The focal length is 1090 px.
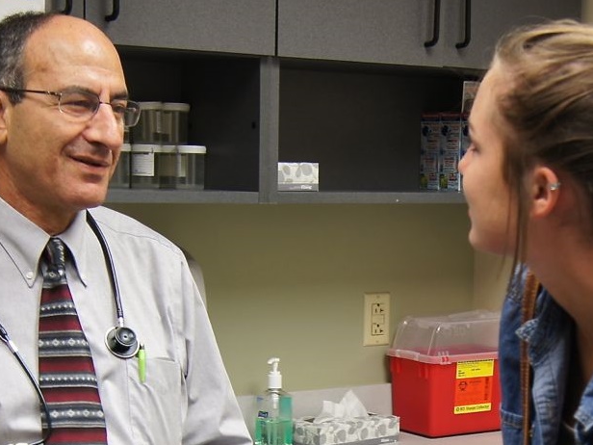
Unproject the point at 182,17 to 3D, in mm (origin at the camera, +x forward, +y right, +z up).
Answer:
(2168, -227, 406)

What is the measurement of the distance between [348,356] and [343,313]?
12 centimetres

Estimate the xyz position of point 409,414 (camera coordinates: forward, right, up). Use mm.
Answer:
(2769, 286, -486)

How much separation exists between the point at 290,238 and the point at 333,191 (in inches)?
9.7

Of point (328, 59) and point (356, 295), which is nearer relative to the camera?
point (328, 59)

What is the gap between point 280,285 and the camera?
2697 millimetres

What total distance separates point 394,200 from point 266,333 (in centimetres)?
48

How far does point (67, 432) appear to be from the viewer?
159 cm

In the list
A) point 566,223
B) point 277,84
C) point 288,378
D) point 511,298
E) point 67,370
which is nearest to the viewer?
point 566,223

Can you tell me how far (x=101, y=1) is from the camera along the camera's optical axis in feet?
6.80

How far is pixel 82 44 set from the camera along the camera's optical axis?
1.67m

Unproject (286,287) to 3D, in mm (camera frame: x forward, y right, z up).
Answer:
(2705, -25, -161)

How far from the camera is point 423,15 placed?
2.45 m

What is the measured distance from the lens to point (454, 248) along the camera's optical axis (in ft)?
9.73

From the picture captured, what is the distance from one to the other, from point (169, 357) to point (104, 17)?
704mm

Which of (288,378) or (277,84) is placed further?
(288,378)

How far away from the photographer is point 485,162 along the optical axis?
1.17 m

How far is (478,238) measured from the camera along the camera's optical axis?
3.93 feet

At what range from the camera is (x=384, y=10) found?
2.40 meters

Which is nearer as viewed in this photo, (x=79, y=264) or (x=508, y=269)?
(x=79, y=264)

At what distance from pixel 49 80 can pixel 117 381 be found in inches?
18.6

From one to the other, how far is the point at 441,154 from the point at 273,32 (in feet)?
2.14

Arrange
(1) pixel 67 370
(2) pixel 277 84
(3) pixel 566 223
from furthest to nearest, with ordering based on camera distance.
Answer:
(2) pixel 277 84 → (1) pixel 67 370 → (3) pixel 566 223
